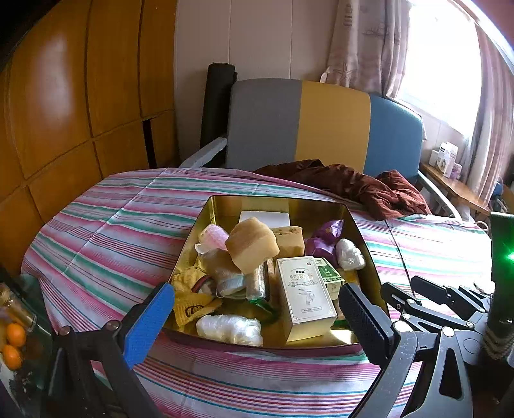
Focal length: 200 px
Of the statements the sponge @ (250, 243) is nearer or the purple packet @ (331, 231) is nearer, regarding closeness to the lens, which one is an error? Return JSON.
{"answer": "the purple packet is nearer"}
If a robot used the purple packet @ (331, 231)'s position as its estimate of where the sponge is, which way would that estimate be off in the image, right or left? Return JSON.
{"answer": "right"}
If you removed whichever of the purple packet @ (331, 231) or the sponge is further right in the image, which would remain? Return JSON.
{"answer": "the sponge"}
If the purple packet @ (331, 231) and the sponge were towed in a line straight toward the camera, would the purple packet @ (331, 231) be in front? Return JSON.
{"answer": "no"}
